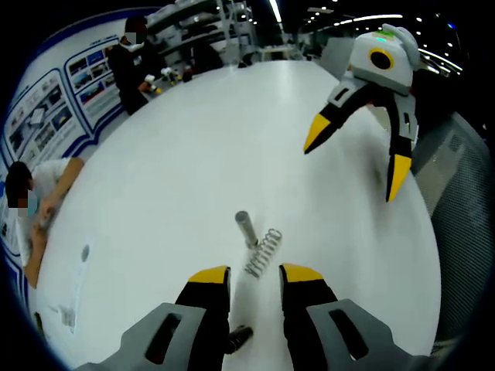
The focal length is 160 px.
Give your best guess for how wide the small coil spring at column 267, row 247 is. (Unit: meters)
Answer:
0.020 m
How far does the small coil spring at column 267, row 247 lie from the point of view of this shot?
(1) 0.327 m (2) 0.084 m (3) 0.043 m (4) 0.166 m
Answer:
4
